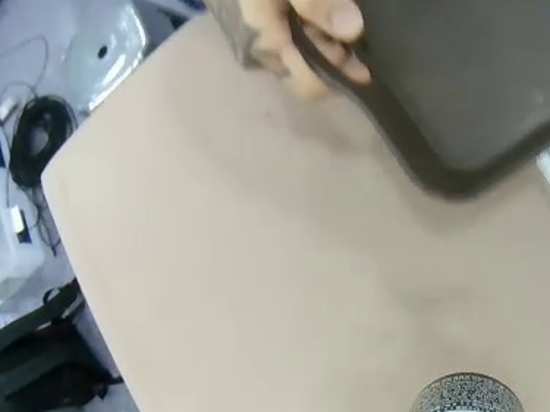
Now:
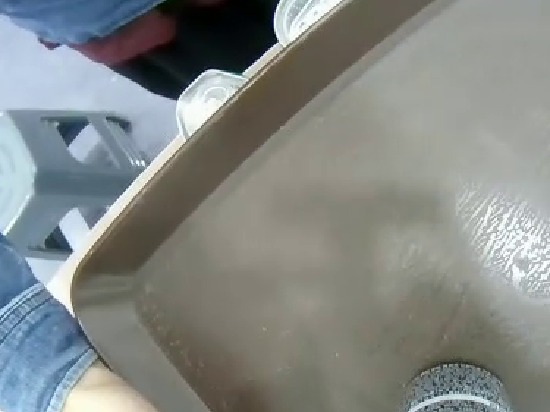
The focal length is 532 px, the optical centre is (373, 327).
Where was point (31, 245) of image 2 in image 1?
hidden
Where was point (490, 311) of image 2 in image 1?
out of view
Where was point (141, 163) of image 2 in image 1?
hidden
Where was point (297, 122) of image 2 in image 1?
out of view
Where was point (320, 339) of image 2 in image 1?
out of view
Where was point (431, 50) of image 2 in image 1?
out of view
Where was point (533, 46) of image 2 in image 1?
out of view
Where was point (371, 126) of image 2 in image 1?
out of view
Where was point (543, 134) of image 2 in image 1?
out of view
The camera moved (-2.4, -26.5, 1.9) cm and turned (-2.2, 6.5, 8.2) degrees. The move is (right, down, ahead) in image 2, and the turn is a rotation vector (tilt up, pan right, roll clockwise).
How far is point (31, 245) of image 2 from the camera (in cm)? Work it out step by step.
Same point in image 1: hidden, so can't triangulate
Estimated depth ≈ 100.9 cm
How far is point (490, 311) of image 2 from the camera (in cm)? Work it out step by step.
Same point in image 1: out of view, so can't triangulate
Estimated depth ≈ 24.3 cm
